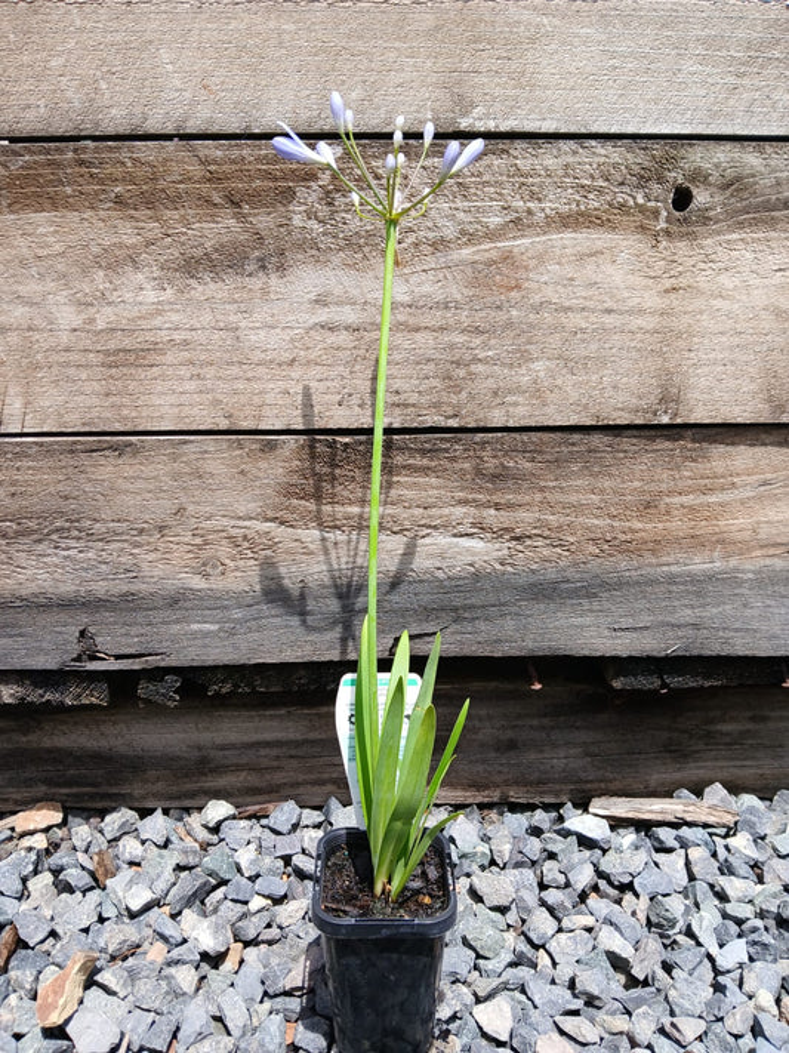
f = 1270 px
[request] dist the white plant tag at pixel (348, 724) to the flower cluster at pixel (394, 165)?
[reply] 37.8 centimetres
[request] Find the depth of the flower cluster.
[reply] 74.6 centimetres
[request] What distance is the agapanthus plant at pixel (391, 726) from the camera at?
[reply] 79.3 centimetres
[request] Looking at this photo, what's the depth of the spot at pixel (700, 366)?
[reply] 94.1 centimetres
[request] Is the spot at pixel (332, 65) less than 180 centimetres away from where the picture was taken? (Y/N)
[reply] Y
